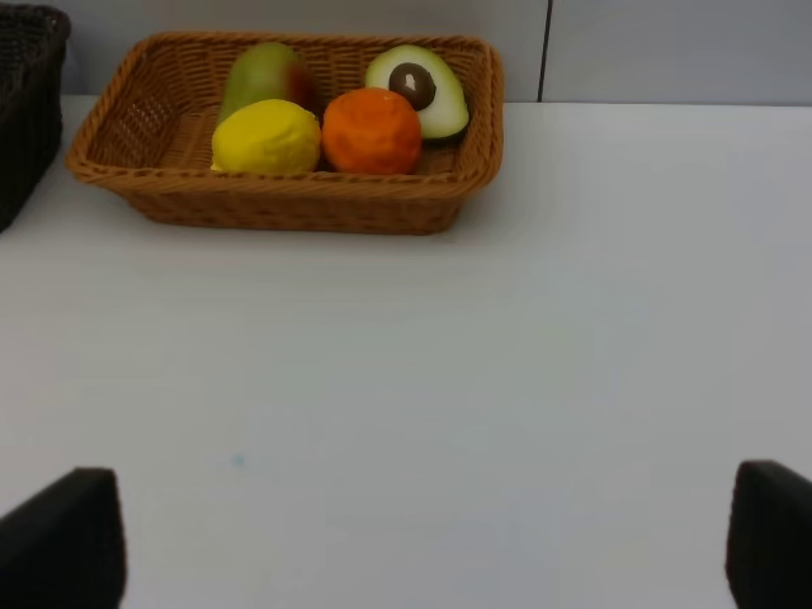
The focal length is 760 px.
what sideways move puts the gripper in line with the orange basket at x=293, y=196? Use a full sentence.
To line the gripper up with the orange basket at x=293, y=196, it needs to move 7.7 cm left.
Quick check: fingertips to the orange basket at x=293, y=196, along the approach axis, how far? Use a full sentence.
The forward offset of the orange basket at x=293, y=196 from the gripper's fingertips along the gripper's axis is 39.4 cm.
